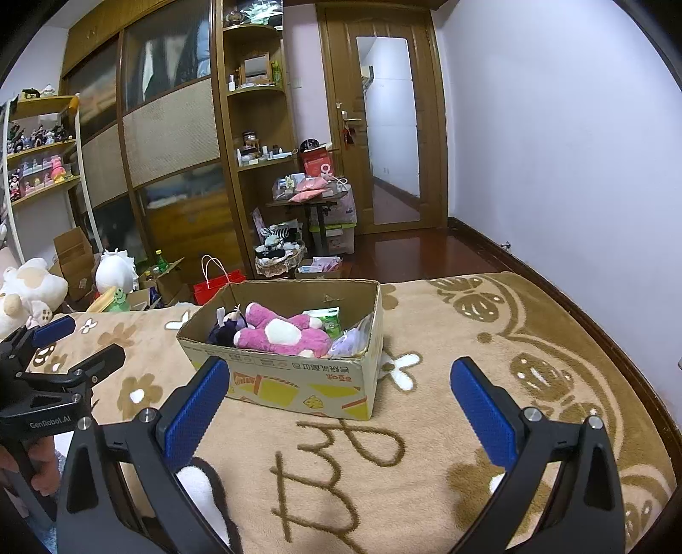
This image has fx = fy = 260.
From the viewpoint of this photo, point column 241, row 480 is 21.6 centimetres away.
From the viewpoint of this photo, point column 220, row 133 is 109.3 centimetres away.
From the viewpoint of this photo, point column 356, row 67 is 144.1 centimetres away.
